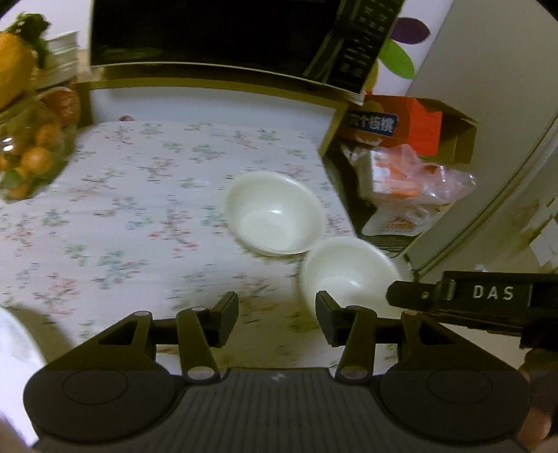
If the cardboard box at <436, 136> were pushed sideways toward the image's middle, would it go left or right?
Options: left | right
left
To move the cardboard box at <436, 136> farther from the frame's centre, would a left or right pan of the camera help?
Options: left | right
left
